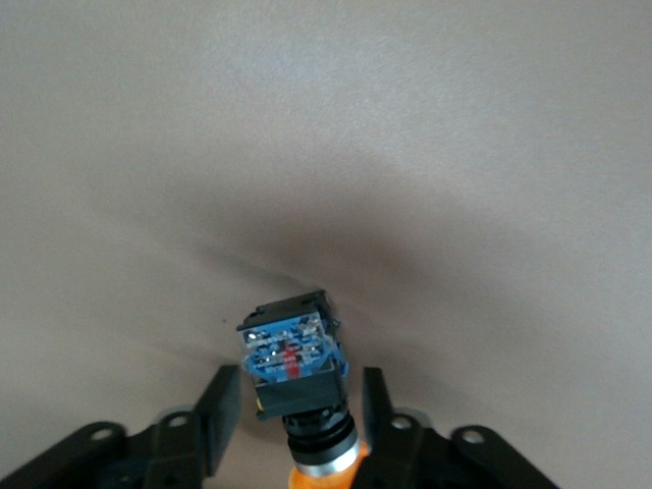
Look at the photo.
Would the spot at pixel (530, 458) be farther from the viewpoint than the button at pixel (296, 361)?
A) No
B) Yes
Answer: B
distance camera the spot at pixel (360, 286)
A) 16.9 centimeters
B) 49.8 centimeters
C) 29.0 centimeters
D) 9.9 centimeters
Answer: A
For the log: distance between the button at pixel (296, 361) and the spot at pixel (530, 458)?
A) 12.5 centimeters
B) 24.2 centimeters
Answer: A
